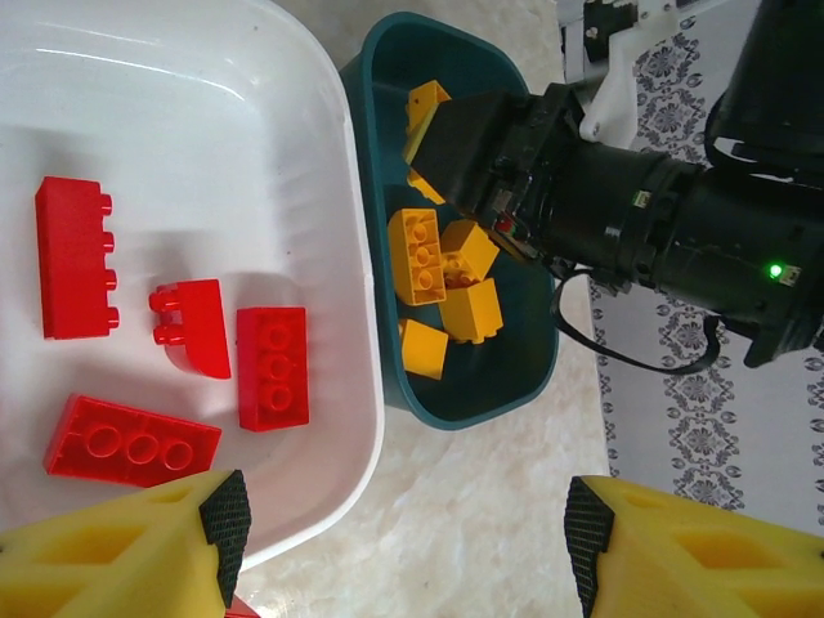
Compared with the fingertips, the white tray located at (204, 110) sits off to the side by 10.8cm left.
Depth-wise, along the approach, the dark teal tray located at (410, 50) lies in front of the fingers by 29.1cm.
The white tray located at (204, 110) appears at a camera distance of 26.5cm.
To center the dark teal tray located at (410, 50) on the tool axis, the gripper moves 0.1cm right and 8.1cm up.
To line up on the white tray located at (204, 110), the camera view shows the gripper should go up.
